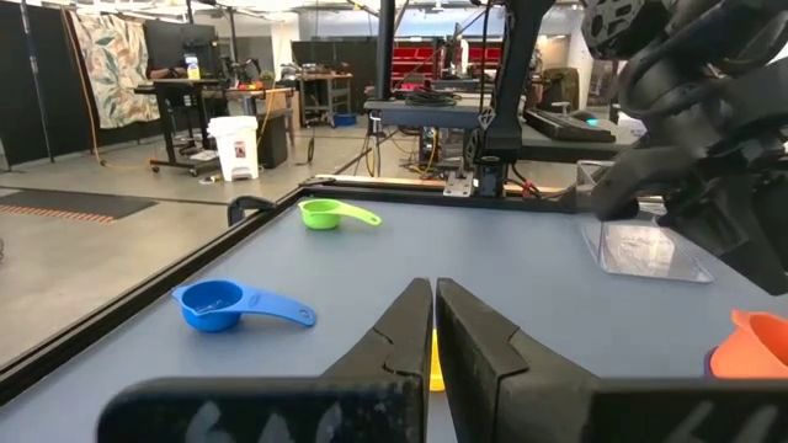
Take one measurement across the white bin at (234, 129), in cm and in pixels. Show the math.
Real size ≈ 59.1 cm
Edge pixels: (232, 117), (235, 177)
Size in the image = √((235 - 232)² + (177 - 117)²) = 60 px
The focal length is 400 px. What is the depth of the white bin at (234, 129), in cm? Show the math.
Depth = focal length × real size / size in the image = 400 × 59.1 / 60 = 394.0 cm
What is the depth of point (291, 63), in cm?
560.6
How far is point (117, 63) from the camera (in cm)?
495.8
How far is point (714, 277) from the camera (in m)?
0.48
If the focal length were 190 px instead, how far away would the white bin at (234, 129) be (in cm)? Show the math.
Depth = focal length × real size / size in the image = 190 × 59.1 / 60 = 187.2 cm
